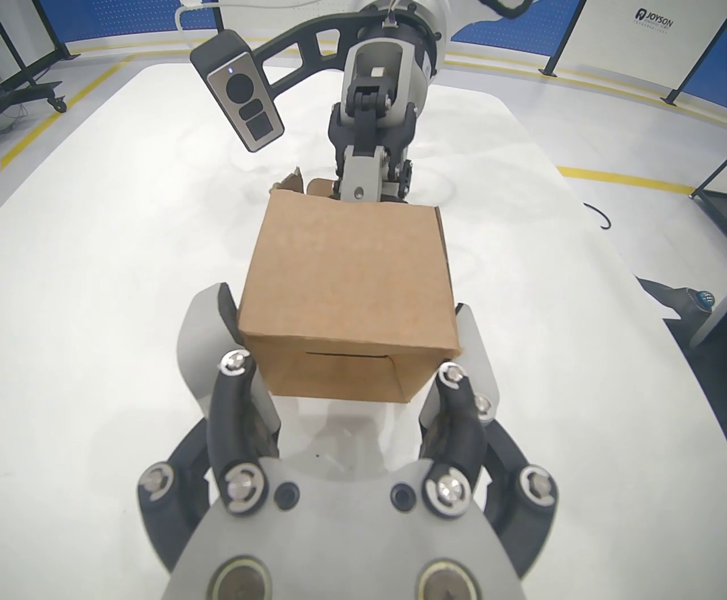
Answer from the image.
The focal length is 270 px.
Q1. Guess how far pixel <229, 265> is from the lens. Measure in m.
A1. 0.204 m

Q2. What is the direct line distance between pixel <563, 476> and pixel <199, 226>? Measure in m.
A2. 0.305 m

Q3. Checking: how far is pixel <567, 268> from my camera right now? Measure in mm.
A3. 235 mm

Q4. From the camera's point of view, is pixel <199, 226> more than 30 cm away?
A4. No

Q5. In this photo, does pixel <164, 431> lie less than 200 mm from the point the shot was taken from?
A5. Yes

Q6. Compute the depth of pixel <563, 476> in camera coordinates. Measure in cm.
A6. 14.3 cm

